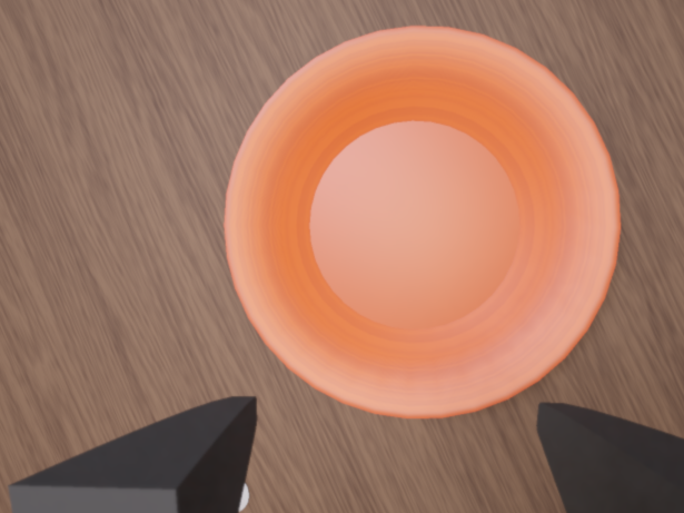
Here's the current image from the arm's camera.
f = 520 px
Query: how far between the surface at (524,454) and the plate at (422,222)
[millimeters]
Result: 137 mm.
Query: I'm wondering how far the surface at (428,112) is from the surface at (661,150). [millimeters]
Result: 118 mm.
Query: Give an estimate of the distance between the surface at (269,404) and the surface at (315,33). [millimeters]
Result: 211 mm.
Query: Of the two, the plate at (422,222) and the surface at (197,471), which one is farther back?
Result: The plate at (422,222).
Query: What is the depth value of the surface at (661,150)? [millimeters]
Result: 259 mm.
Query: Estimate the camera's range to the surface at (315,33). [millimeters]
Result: 283 mm.
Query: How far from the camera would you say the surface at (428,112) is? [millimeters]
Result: 270 mm.
